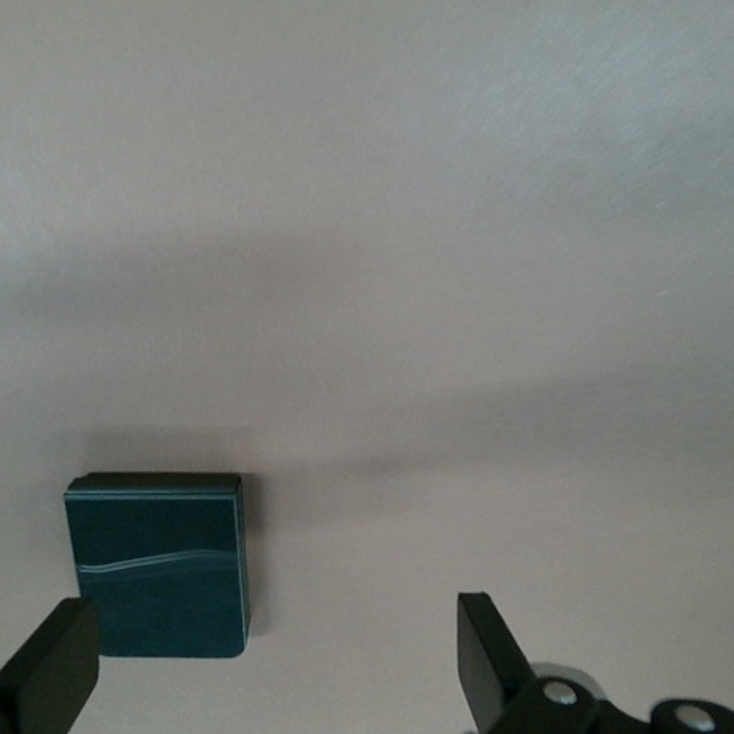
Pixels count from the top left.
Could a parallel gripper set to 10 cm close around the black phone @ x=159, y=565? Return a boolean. True
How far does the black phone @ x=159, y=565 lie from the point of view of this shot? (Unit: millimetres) 251 mm
